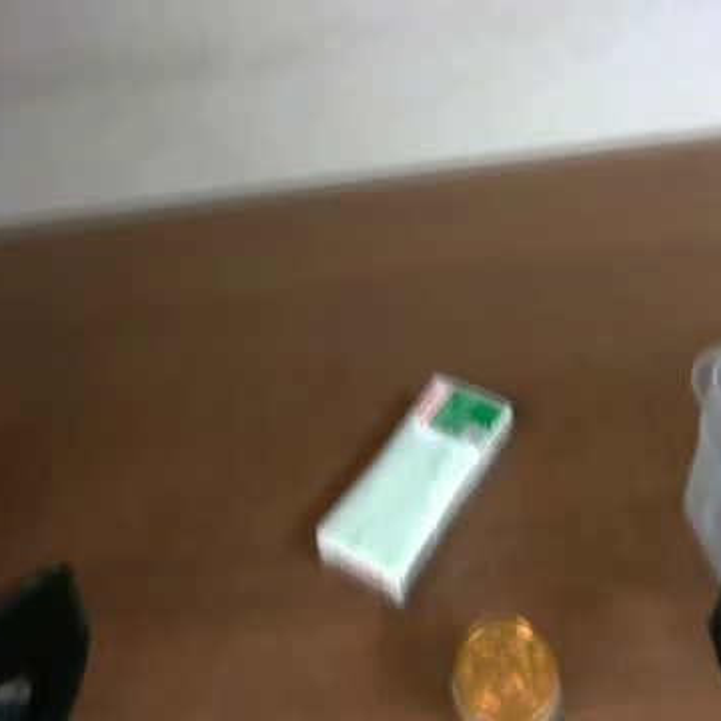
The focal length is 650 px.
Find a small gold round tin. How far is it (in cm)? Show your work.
Pixel: (505, 669)
Edges: (455, 668), (555, 668)
Apparent span = 555 - 455 = 100 px
Actual span ≈ 3.8 cm
Depth = focal length · actual span / apparent span = 650 · 3.8 / 100 = 24.7 cm
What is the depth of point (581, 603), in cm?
31.6
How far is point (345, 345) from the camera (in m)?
0.480
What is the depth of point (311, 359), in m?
0.473
